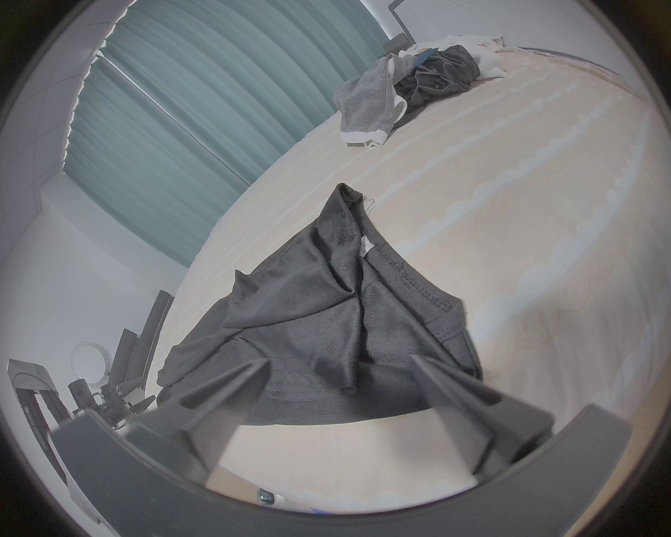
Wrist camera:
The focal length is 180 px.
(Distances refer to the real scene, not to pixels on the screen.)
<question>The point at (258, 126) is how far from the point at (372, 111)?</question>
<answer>approximately 1440mm</answer>
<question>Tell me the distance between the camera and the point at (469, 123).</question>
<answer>approximately 159mm</answer>
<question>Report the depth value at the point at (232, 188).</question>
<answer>approximately 1521mm</answer>
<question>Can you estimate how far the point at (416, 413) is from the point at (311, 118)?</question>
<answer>approximately 1709mm</answer>
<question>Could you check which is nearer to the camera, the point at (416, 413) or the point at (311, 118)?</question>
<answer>the point at (416, 413)</answer>
